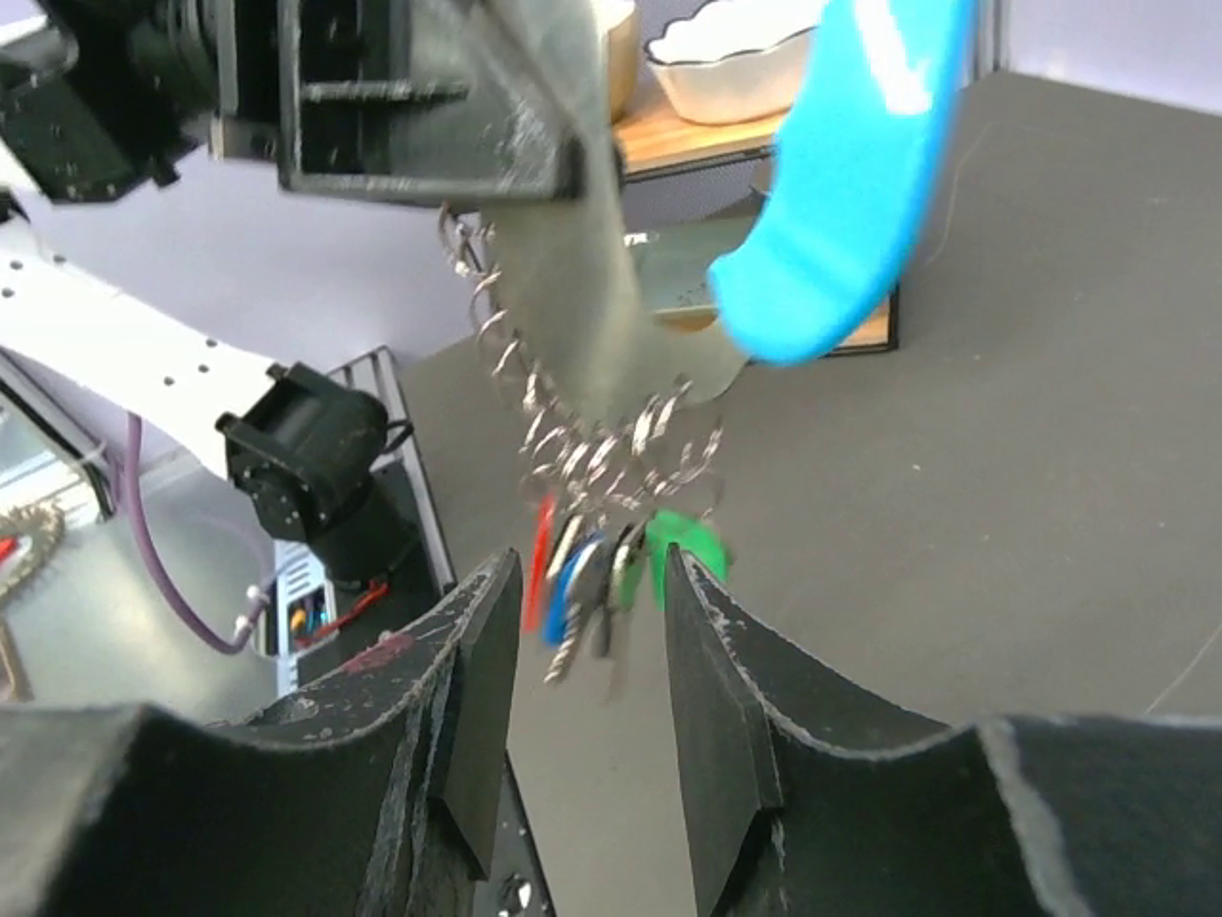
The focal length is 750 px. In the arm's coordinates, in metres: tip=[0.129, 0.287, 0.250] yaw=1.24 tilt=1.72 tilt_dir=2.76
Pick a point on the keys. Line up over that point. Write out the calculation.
Keys: at (600, 564)
Where the gripper would land: below the image
Error right in the image: about -0.003 m
Error up in the image: about 0.013 m
Image right, in the arm's axes = (cos(yaw), sin(yaw)) = (cos(1.24), sin(1.24)) = (0.325, 0.946)
Image up, in the arm's axes = (-sin(yaw), cos(yaw)) = (-0.946, 0.325)
Move = error right * image right + error up * image up = -0.003 * (0.325, 0.946) + 0.013 * (-0.946, 0.325) = (-0.013, 0.001) m
Goal = tip + move = (0.129, 0.287) + (-0.013, 0.001) = (0.116, 0.288) m
Distance to move = sqrt((-0.013)^2 + 0.001^2) = 0.013 m
Lined up to begin with (within 0.02 m)? 0.013 < 0.02, so yes
